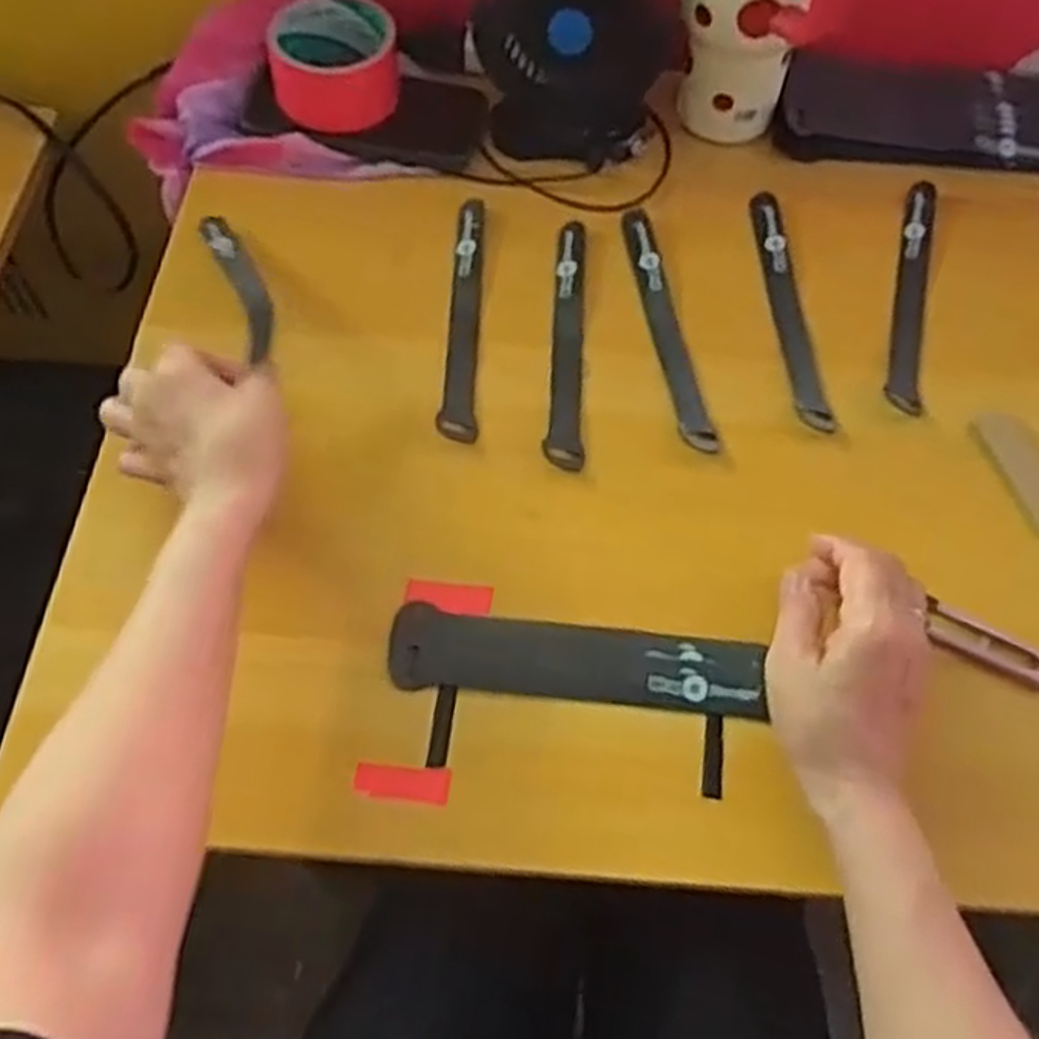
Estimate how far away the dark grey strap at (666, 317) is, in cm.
67.9
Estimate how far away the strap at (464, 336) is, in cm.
68.6
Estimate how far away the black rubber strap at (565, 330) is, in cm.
67.5
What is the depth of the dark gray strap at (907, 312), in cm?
69.6
